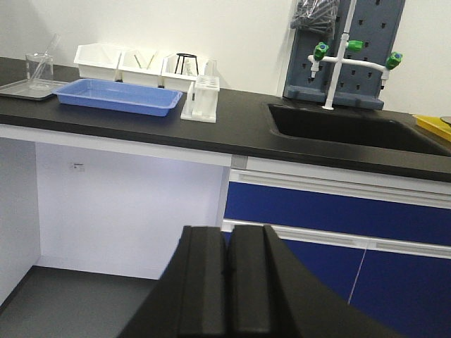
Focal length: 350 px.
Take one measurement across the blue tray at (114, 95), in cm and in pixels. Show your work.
Actual span ~ 33.0 cm
Edges: (58, 88), (176, 104)
Apparent span = sqrt((176 - 58)**2 + (104 - 88)**2) = 119 px
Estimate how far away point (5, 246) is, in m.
1.142
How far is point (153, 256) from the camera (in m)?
1.383
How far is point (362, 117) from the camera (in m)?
1.344
